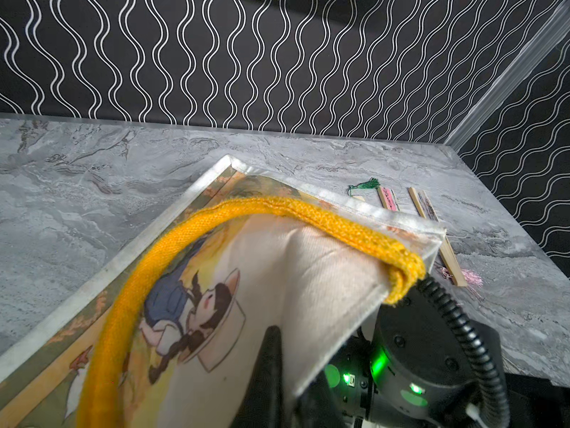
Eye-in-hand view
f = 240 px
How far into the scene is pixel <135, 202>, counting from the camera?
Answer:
Approx. 35.7 cm
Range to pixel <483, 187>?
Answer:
Approx. 61.6 cm
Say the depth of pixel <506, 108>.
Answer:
Approx. 59.8 cm
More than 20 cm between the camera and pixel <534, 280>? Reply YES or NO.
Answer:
YES
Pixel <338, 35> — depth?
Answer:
Approx. 44.0 cm
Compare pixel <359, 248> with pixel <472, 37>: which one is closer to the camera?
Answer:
Pixel <359, 248>
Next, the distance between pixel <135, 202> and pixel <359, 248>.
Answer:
Approx. 36.1 cm
